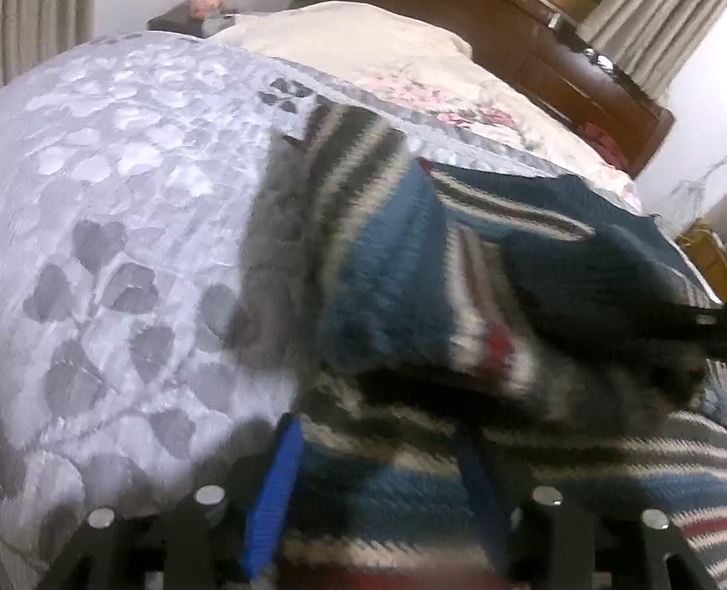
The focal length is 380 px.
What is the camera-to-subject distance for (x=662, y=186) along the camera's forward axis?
65.69 inches

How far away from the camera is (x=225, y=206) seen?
167 millimetres

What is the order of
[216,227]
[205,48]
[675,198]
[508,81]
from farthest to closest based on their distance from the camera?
[675,198] > [508,81] > [205,48] > [216,227]

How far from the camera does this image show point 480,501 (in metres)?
0.08

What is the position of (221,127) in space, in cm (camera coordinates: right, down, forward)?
(-8.6, -10.4, 20.8)

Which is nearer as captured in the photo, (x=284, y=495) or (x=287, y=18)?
(x=284, y=495)

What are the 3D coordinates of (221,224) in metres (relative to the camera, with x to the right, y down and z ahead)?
(-0.062, -0.032, 0.158)

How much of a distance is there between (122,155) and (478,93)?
1.20 m

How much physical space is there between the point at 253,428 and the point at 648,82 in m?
2.04

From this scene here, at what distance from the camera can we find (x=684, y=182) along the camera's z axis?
160.8 cm

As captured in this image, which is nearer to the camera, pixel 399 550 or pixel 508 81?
pixel 399 550

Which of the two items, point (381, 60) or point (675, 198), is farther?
point (675, 198)

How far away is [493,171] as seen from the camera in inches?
12.75

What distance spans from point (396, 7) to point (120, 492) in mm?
1718

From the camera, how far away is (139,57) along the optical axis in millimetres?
219

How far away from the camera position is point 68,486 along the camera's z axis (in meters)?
0.08

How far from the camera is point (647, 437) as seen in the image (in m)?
0.17

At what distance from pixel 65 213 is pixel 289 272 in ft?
0.34

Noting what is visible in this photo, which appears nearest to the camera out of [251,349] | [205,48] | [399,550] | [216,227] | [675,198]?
[399,550]

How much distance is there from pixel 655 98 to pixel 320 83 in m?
1.85

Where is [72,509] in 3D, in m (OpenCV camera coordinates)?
(-0.085, 0.058, 0.073)

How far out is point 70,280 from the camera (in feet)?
0.35

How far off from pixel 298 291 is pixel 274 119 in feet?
0.55
